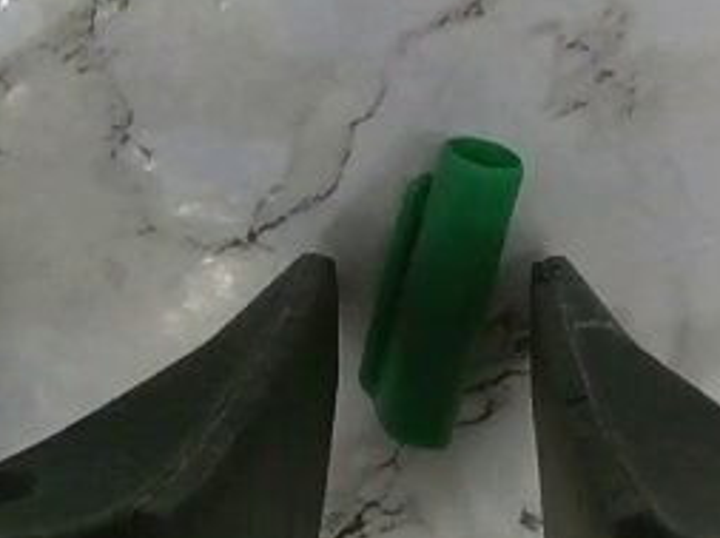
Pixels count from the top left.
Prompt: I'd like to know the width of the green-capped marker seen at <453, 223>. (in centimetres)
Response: That'd be about 1.5 centimetres.

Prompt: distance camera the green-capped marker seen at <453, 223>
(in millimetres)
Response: Somewhere near 141 millimetres.

